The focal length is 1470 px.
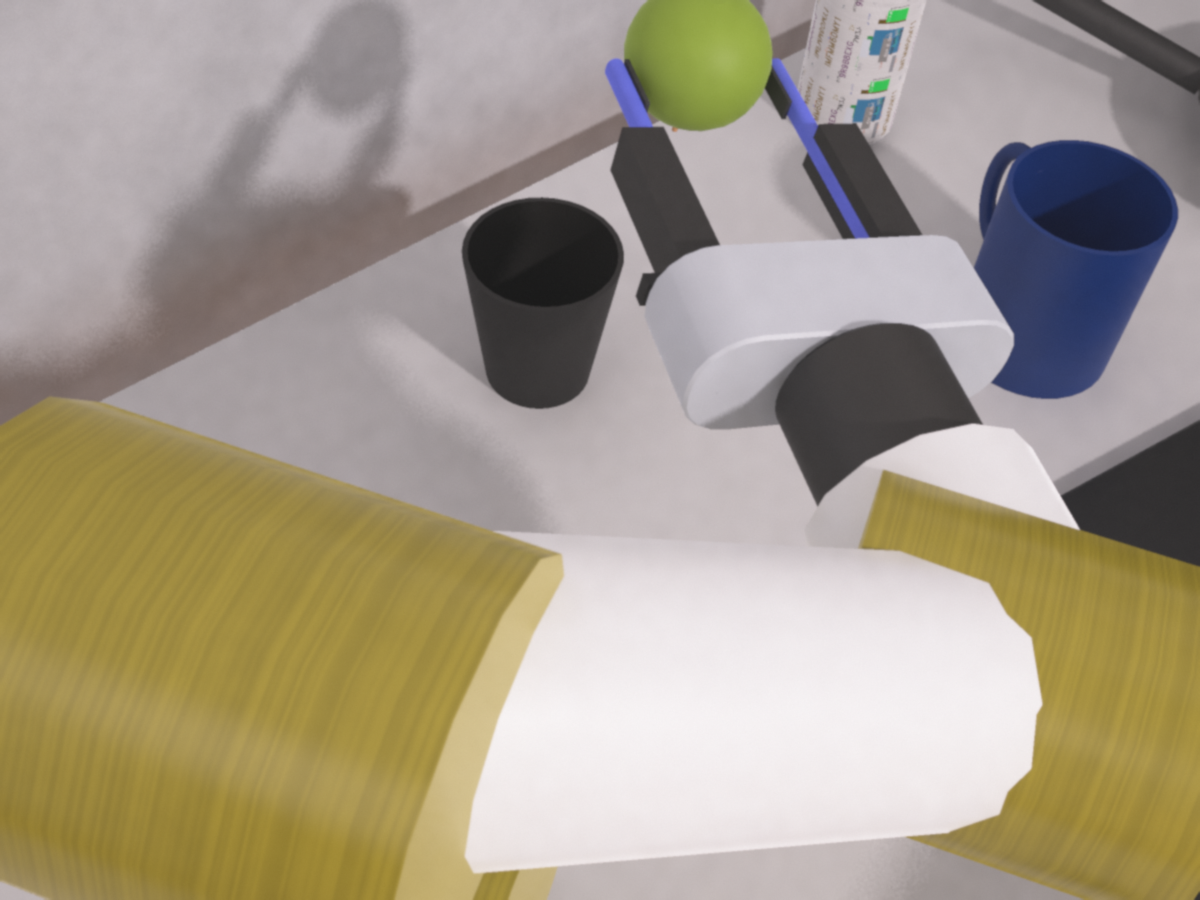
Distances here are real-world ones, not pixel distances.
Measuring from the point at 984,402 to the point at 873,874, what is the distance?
29.8 cm

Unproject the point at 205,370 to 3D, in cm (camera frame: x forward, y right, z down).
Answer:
(81.6, -21.8, -4.4)

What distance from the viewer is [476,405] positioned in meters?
0.81

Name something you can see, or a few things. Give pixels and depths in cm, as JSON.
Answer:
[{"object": "cup", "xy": [540, 273], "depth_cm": 81.8}]

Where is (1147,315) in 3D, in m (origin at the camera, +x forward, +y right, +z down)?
(0.890, 0.331, -0.081)

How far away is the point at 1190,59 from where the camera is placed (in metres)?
0.98

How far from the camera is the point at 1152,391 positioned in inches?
33.51

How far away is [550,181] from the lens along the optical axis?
93.1 cm

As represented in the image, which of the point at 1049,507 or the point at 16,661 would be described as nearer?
the point at 16,661

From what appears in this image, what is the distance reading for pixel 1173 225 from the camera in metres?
0.77

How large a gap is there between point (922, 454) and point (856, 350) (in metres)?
0.05

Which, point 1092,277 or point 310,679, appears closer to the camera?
point 310,679

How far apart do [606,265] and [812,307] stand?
11.85 inches

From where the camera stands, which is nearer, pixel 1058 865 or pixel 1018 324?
pixel 1058 865

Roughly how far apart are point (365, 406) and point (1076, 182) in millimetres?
417

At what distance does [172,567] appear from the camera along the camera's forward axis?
0.28m

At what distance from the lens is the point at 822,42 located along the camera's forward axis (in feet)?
3.01

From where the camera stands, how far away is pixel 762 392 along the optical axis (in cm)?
50.5
